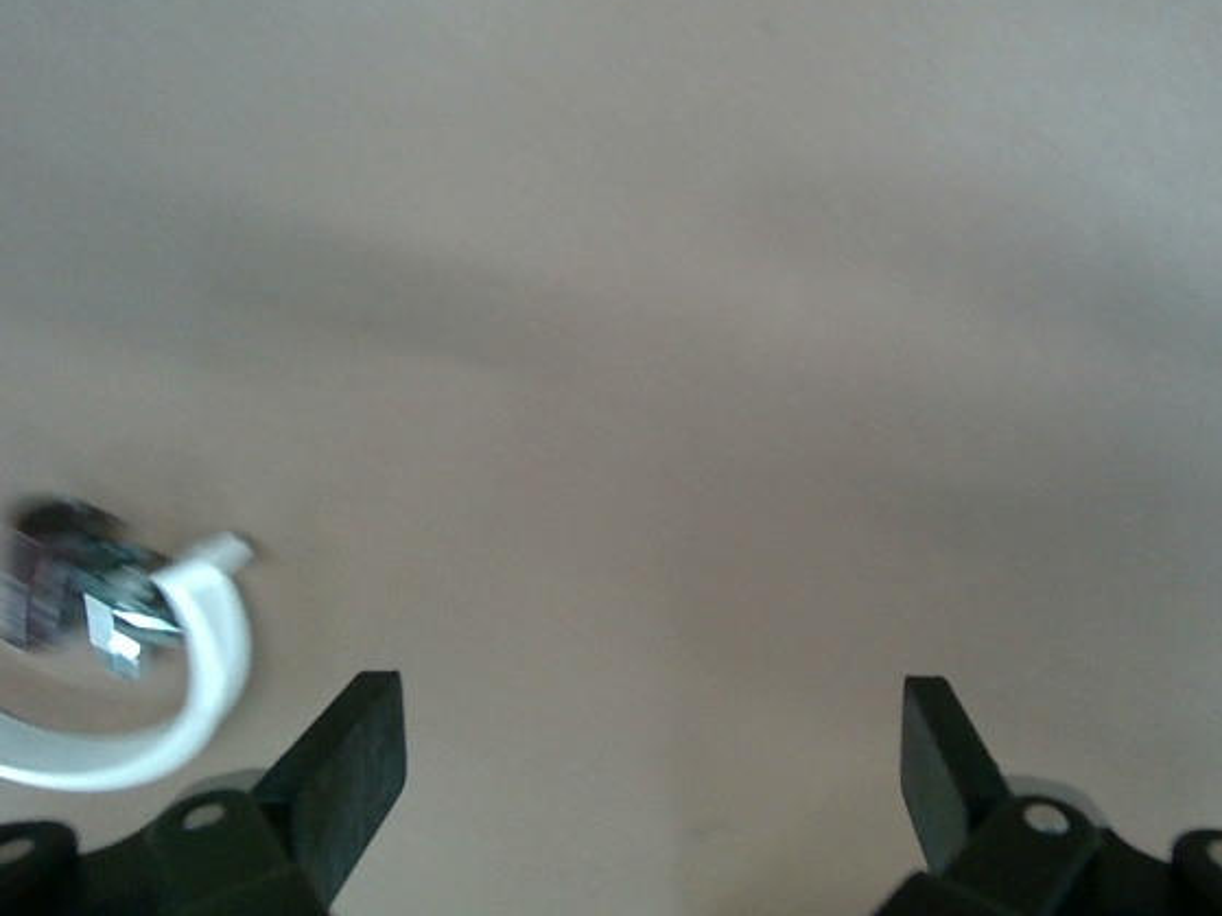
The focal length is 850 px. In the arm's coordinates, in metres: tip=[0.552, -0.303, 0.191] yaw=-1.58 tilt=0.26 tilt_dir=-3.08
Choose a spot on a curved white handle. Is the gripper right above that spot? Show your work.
Curved white handle: at (40, 757)
Spot straight below the gripper: (670, 392)
Offset right in the image ≈ -0.306 m
Offset up in the image ≈ -0.174 m
Image right, in the arm's axes = (cos(yaw), sin(yaw)) = (cos(-1.58), sin(-1.58)) = (-0.009, -1.000)
Image up, in the arm's axes = (-sin(yaw), cos(yaw)) = (1.000, -0.009)
Move = offset right × image right + offset up × image up = -0.306 × (-0.009, -1.000) + (-0.174) × (1.000, -0.009) = (-0.171, 0.308) m
Target = tip + move = (0.552, -0.303) + (-0.171, 0.308) = (0.381, 0.005) m
Distance to move = √((-0.171)² + 0.308²) = 0.352 m
Lined up (within 0.02 m)? 0.352 ≥ 0.02, so no
